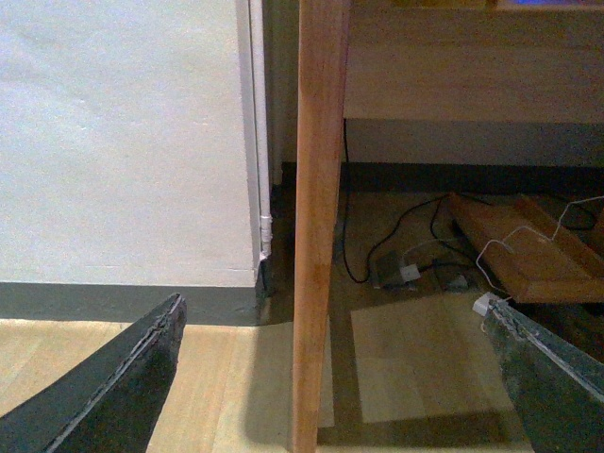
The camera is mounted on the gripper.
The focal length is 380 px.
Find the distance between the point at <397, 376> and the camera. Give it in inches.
approx. 29.2 inches
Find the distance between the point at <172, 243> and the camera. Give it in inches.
approx. 28.6 inches
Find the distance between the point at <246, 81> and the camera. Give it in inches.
approx. 23.6 inches
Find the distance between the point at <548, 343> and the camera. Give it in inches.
approx. 3.2 inches
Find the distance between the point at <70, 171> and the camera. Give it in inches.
approx. 25.4 inches
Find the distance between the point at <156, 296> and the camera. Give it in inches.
approx. 30.9 inches
